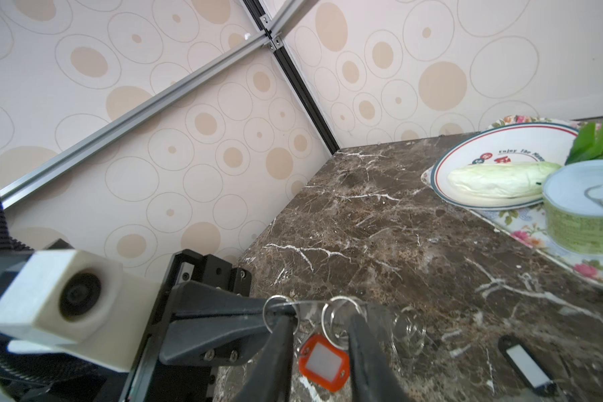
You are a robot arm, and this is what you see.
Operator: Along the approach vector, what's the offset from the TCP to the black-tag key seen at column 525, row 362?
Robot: 5.7 centimetres
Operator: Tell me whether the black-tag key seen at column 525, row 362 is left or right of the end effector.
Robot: right
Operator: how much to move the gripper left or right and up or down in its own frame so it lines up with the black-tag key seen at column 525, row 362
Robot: 19.0 centimetres right / 13.1 centimetres down
